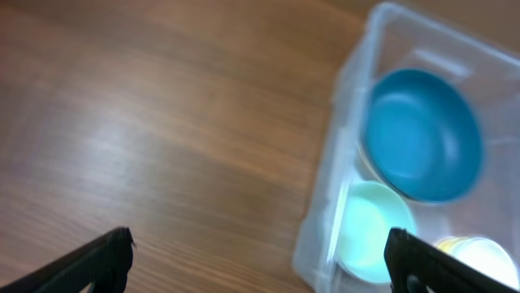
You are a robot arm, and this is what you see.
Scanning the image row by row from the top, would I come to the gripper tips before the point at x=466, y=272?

Yep.

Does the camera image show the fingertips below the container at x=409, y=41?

Yep.

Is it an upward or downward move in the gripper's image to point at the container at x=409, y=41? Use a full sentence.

In the camera picture, the vertical way to aim at the container at x=409, y=41 is up.

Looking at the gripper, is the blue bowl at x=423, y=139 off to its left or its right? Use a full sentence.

Horizontally, the blue bowl is offset from the gripper to the right.

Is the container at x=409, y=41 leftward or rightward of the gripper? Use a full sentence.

In the photo, the container at x=409, y=41 is found to the right of the gripper.

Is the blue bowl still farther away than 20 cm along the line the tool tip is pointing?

yep

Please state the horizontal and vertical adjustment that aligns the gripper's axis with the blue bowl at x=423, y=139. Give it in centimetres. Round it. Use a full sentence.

In the gripper frame, pointing the fingers straight at the blue bowl at x=423, y=139 calls for a shift of 27 cm right and 11 cm down.

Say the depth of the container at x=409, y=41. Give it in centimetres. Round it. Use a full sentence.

From the viewpoint of this photo, the container at x=409, y=41 is 38 cm away.

